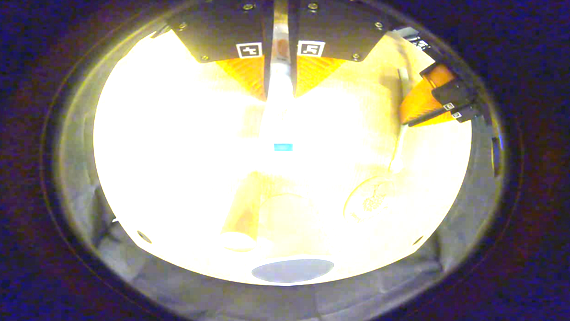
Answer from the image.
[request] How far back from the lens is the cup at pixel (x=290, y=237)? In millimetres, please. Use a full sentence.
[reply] The distance from the camera to the cup at pixel (x=290, y=237) is 110 mm.
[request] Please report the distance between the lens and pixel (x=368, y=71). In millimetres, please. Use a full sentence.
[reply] Pixel (x=368, y=71) is at a depth of 141 mm.
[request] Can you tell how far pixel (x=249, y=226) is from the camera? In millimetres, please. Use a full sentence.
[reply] Pixel (x=249, y=226) lies at roughly 82 mm from the camera.
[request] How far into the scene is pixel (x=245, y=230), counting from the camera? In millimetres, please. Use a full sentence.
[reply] Relative to the camera, pixel (x=245, y=230) sits at a depth of 76 mm.
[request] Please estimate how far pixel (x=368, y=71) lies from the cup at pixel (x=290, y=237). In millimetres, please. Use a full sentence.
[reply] The segment joining pixel (x=368, y=71) and the cup at pixel (x=290, y=237) has a length of 240 mm.
